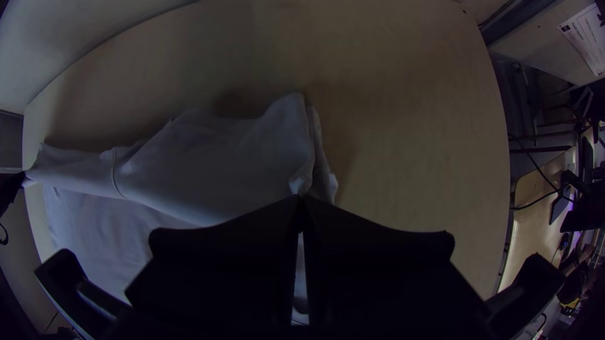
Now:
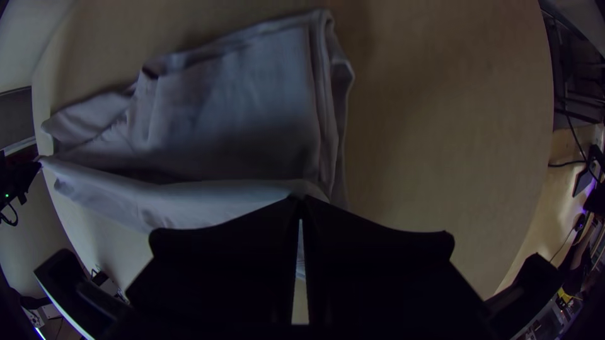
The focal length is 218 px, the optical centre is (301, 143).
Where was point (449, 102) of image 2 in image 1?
[411, 192]
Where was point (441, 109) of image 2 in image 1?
[405, 199]
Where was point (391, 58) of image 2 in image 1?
[366, 167]
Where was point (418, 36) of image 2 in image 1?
[388, 146]
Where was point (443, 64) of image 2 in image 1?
[407, 164]
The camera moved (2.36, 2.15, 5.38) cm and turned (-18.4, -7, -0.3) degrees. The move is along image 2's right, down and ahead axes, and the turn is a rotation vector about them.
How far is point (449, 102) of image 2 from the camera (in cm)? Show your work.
In image 1: (411, 192)
Lens distortion: too large to triangulate
Depth: about 14.6 cm
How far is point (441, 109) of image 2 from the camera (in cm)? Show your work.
In image 1: (405, 199)
Lens distortion: too large to triangulate
Depth: about 14.9 cm
